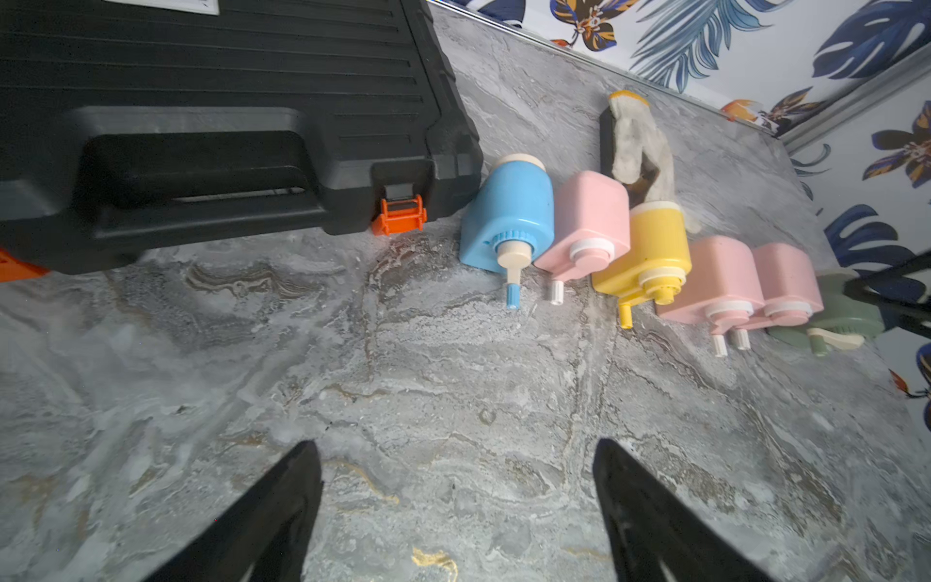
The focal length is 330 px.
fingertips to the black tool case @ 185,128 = 222 mm
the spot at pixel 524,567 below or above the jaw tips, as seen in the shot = below
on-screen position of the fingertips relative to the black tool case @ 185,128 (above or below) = below
